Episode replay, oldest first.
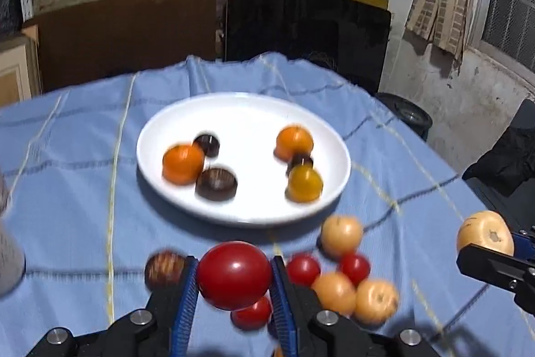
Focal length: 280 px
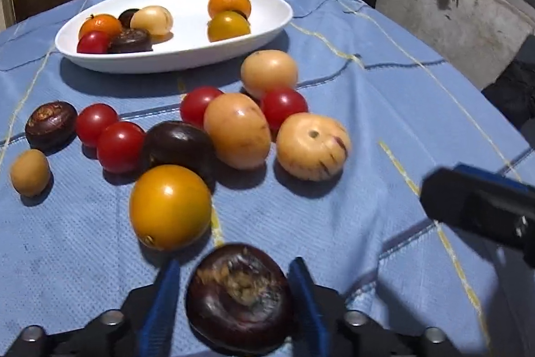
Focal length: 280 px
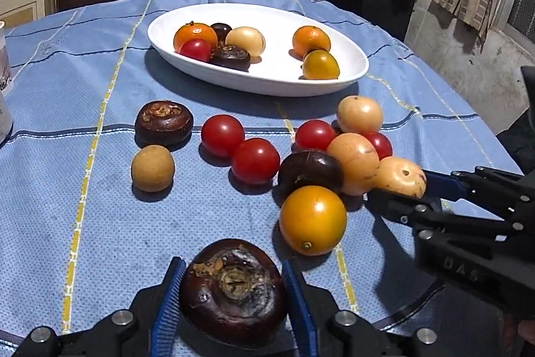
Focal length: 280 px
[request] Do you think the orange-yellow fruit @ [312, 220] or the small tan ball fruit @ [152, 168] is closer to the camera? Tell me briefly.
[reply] The orange-yellow fruit, I think.
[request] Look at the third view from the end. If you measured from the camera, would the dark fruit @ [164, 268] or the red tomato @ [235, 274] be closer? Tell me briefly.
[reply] That's the red tomato.
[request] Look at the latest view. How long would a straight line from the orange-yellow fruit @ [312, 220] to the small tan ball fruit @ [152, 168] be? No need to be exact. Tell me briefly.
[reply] Approximately 9 centimetres.
